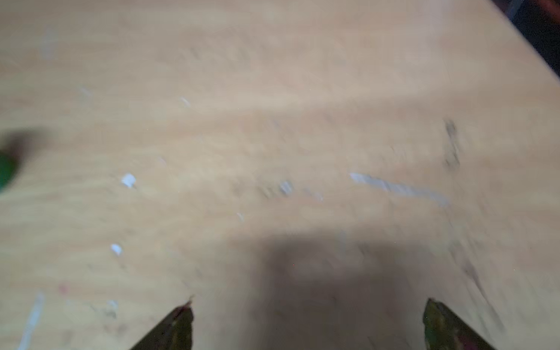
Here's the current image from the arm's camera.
the surface at <184, 17> observed depth: 29.9 cm
camera distance difference the surface at <209, 19> vs the surface at <210, 135>: 8.9 cm
far object the surface at <165, 86> vs the surface at <543, 279>: the surface at <165, 86>
